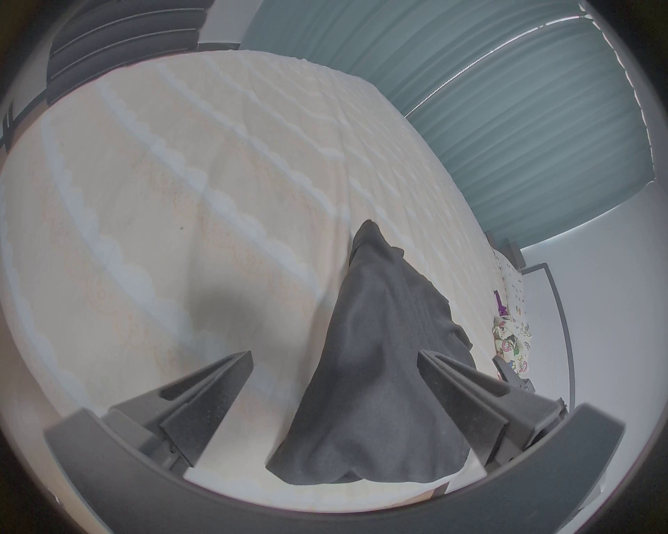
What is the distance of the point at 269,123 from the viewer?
15.9cm

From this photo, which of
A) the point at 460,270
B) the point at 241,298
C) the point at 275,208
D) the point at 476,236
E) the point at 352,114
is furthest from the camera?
the point at 476,236

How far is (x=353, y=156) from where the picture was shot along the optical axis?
23.3 centimetres

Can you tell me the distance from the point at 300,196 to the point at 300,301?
0.091 metres

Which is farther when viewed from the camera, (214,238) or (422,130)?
(422,130)

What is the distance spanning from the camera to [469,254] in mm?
500

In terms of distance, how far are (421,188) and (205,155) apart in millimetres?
427

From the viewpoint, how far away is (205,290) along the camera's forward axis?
0.292 ft

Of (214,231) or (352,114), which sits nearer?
(214,231)

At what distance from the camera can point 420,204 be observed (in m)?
0.337

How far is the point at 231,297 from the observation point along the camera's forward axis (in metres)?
0.096

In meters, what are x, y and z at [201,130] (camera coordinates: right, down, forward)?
(-0.114, -0.119, 0.111)

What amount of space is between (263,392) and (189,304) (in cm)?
6.5

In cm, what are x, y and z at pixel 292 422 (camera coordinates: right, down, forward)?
(-2.5, 9.8, 9.0)

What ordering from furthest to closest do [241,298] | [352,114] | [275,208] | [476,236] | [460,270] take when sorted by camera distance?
[476,236] → [460,270] → [352,114] → [275,208] → [241,298]

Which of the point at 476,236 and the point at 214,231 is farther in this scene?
the point at 476,236

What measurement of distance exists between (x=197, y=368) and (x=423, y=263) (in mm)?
283

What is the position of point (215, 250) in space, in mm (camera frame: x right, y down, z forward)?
(-72, -10, 98)

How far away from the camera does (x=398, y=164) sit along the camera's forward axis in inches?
13.58

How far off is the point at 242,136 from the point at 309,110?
14.5 centimetres

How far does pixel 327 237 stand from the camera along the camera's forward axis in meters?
0.153

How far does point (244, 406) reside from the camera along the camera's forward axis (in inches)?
3.11

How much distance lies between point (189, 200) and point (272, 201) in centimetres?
6.1
